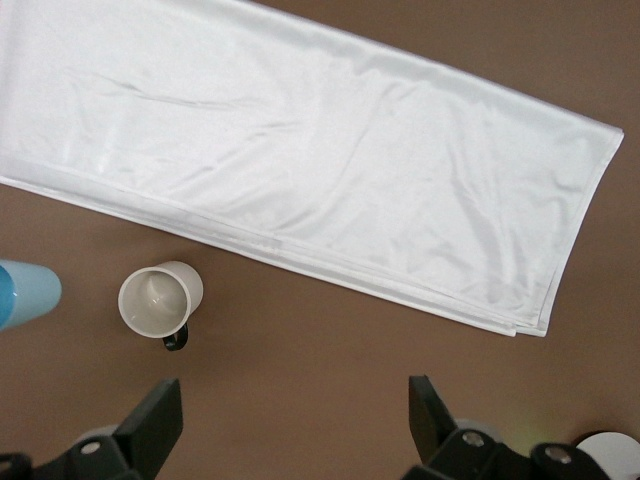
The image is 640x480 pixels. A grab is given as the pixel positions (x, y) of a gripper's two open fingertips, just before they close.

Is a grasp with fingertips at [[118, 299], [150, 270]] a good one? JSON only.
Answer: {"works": false, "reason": "finger_hits_object"}

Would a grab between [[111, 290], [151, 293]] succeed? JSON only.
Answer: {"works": true}

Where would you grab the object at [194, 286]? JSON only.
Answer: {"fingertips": [[112, 282], [156, 287]]}

